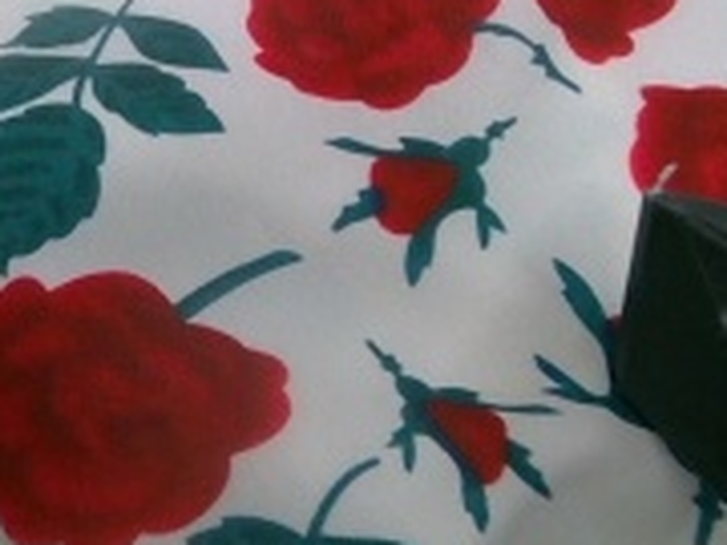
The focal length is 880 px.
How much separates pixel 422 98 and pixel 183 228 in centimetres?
4.2

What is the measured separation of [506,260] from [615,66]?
0.044m

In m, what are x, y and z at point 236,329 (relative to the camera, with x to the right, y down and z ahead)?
(-0.014, 0.006, 0.093)

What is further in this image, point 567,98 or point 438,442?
point 567,98

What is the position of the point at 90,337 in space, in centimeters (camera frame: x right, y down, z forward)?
(-2.8, 0.7, 8.8)

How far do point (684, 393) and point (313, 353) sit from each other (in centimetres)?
3.5

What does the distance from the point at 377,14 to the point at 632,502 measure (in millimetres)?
69

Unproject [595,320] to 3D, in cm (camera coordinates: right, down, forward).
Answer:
(2.4, 0.5, 10.2)

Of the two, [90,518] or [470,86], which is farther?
[470,86]

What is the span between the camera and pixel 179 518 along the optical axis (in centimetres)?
8.5

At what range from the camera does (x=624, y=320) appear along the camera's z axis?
0.097m

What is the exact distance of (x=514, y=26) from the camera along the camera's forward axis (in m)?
0.129

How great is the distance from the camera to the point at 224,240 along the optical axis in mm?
96

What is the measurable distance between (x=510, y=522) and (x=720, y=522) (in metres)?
0.021

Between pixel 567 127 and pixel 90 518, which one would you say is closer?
pixel 90 518

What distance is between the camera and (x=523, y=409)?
9.7 centimetres

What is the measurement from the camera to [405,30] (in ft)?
0.406

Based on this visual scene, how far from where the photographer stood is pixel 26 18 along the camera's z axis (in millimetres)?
114

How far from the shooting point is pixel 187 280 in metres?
0.093

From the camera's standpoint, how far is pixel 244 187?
9.8cm

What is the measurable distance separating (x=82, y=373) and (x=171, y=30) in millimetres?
54
